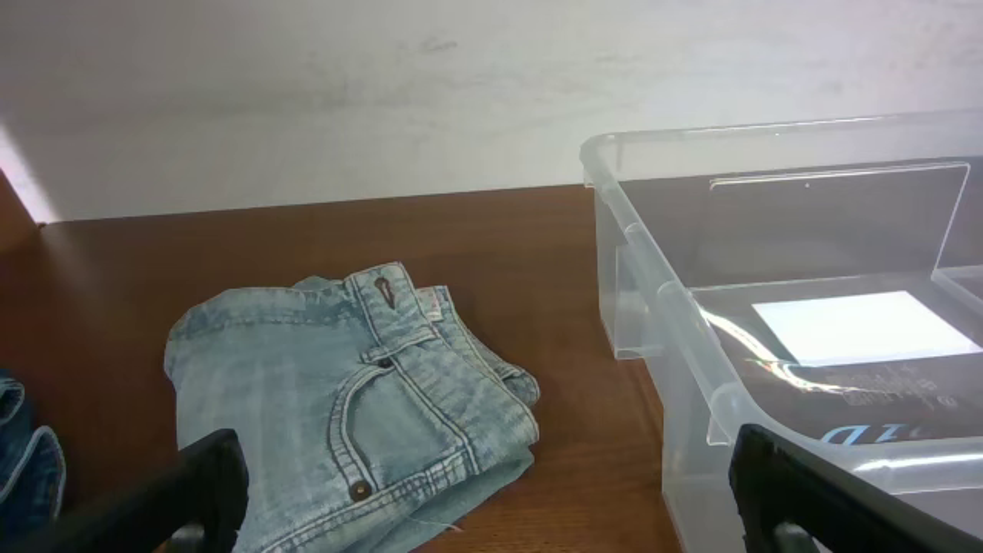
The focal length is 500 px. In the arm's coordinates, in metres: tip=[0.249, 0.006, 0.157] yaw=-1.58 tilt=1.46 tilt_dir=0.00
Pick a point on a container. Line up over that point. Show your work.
Container: pixel (790, 231)
Going straight down, the gripper lands: below the picture
Error right in the picture ≈ 0.222 m
Error up in the picture ≈ 0.278 m
Picture right, in the arm's axes = (cos(yaw), sin(yaw)) = (cos(-1.58), sin(-1.58)) = (-0.009, -1.000)
Picture up, in the arm's axes = (-sin(yaw), cos(yaw)) = (1.000, -0.009)
Move = error right * picture right + error up * picture up = 0.222 * (-0.009, -1.000) + 0.278 * (1.000, -0.009) = (0.276, -0.225) m
New position = tip + move = (0.249, 0.006) + (0.276, -0.225) = (0.525, -0.219) m
Distance to move = sqrt(0.276^2 + (-0.225)^2) = 0.356 m
Lined up before the move (within 0.02 m)? 0.356 >= 0.02, so no
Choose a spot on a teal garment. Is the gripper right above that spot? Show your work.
Teal garment: pixel (340, 367)
Going straight down, the gripper lands: below the picture
Error right in the picture ≈ -0.104 m
Error up in the picture ≈ 0.174 m
Picture right, in the arm's axes = (cos(yaw), sin(yaw)) = (cos(-1.58), sin(-1.58)) = (-0.009, -1.000)
Picture up, in the arm's axes = (-sin(yaw), cos(yaw)) = (1.000, -0.009)
Move = error right * picture right + error up * picture up = -0.104 * (-0.009, -1.000) + 0.174 * (1.000, -0.009) = (0.175, 0.102) m
New position = tip + move = (0.249, 0.006) + (0.175, 0.102) = (0.424, 0.108) m
Distance to move = sqrt(0.175^2 + 0.102^2) = 0.203 m
Lined up (within 0.02 m)? 0.203 >= 0.02, so no
